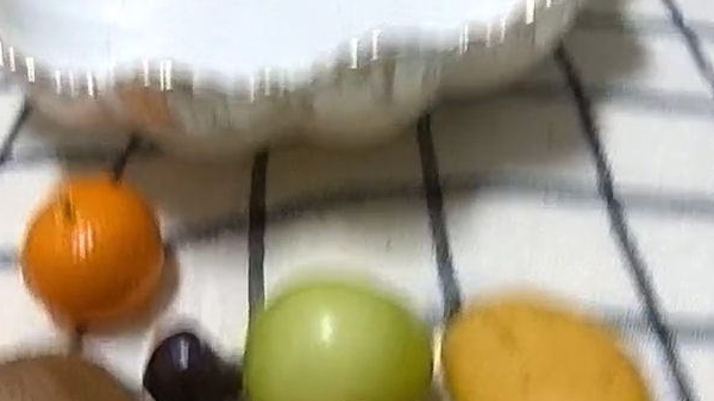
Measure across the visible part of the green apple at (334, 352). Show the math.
Actual size ≈ 4.8 cm
Opposite edges: (243, 360), (435, 344)
Apparent size = √((435 − 243)² + (360 − 344)²) = 193 px
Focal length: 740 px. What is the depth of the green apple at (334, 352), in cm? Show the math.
Distance from the camera = focal length × actual size ÷ apparent size = 740 × 4.8 ÷ 193 = 18.4 cm
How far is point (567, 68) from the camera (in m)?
0.283
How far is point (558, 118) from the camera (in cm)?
26.7
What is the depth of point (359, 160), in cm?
26.4
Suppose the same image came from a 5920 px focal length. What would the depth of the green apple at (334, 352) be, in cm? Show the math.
Distance from the camera = focal length × actual size ÷ apparent size = 5920 × 4.8 ÷ 193 = 147.2 cm
